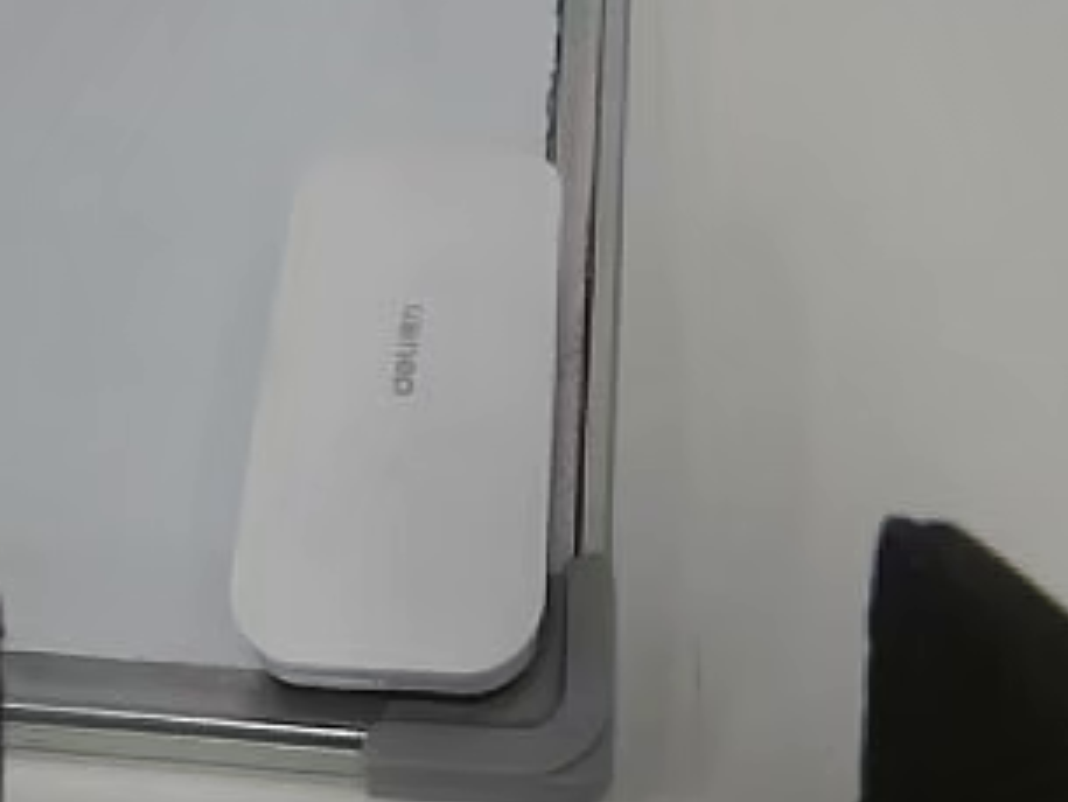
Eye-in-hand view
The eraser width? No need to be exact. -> 63 mm
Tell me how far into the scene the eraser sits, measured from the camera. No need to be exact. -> 360 mm
